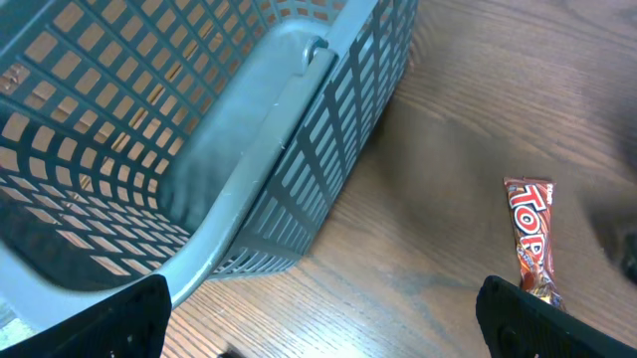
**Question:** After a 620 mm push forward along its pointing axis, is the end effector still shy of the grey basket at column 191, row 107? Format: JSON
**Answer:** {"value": false}

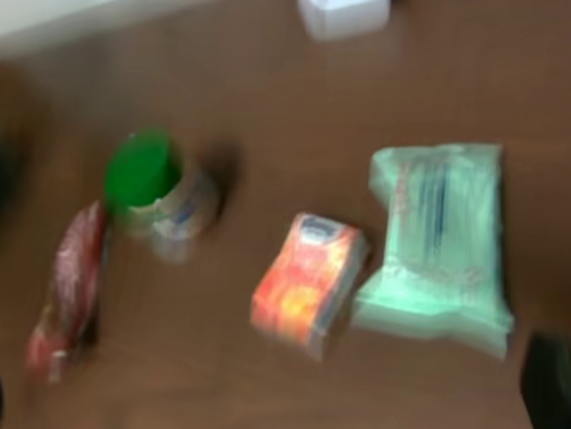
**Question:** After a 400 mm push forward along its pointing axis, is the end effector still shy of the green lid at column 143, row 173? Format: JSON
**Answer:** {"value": false}

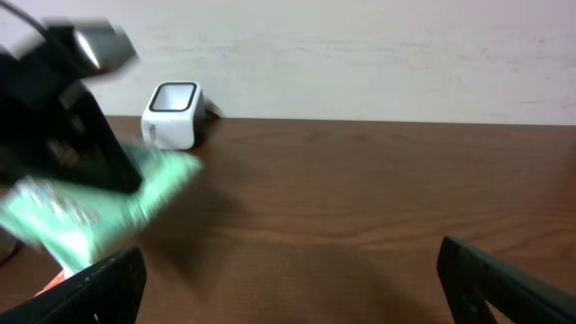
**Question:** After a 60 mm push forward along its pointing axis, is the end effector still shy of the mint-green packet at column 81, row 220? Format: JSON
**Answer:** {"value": true}

